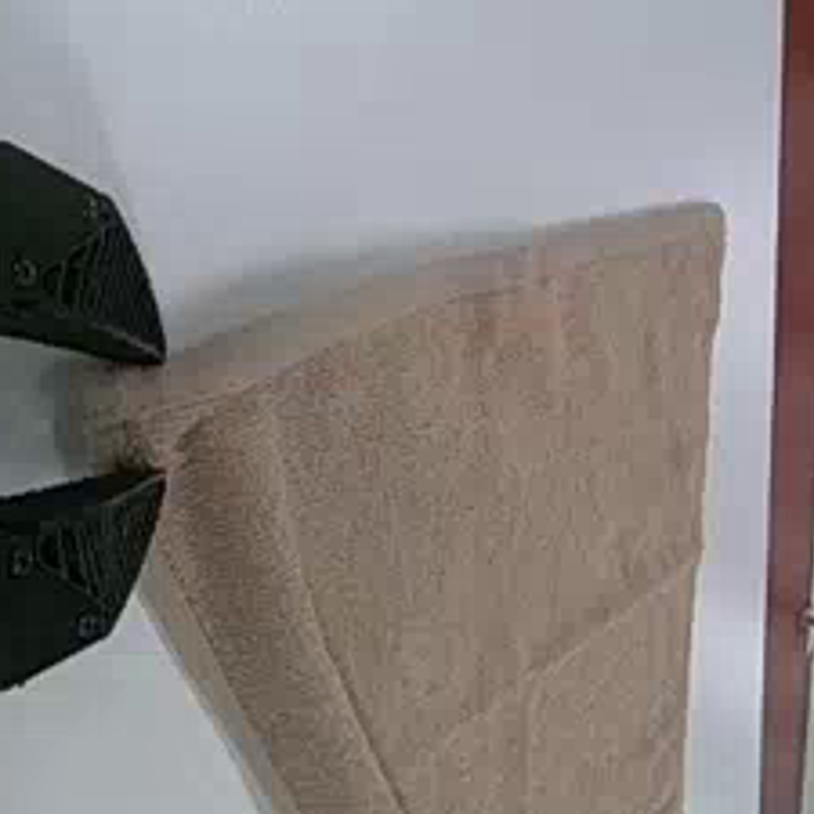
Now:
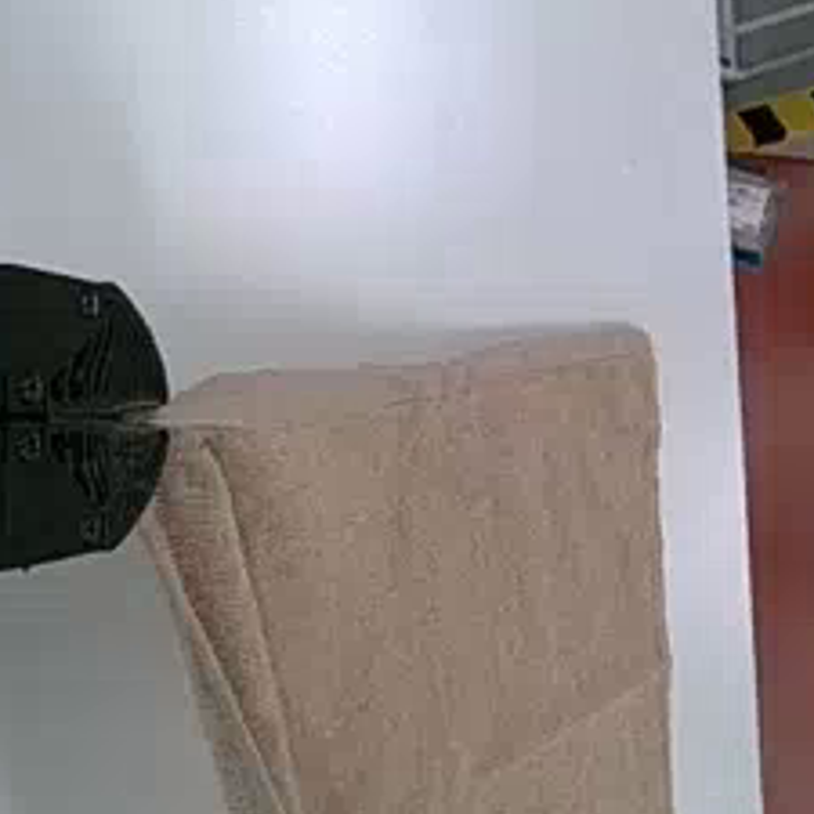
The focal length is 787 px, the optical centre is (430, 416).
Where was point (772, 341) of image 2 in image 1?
hidden
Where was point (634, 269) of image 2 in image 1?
[674, 23]
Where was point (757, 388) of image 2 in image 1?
hidden
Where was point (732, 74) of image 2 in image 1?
out of view
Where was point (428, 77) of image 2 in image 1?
out of view
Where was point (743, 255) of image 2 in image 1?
out of view
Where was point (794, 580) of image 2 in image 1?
hidden
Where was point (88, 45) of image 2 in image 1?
out of view
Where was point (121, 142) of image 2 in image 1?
out of view
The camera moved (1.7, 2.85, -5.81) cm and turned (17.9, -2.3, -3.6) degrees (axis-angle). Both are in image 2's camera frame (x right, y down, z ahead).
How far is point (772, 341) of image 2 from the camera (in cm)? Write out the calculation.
Same point in image 1: hidden, so can't triangulate
Estimated depth ≈ 230.9 cm
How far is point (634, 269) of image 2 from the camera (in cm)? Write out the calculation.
Same point in image 1: (674, 23)
Lens distortion: small
With the camera's turn undone = (674, 23) rotated by (-17.9, 2.3, 3.6) degrees = (700, 308)
Parallax in x = 700 - 634 = 66 px
Pixels from centre = 700 - 430 = 270 px
Depth = (focal length × move right - pixels from centre × move ahead) / parallax = (787 × 1.7 - 270 × (-5.81)) / 66 = (1337.9 - (-1568.7)) / 66 = 2906.6 / 66 = 44.0 cm
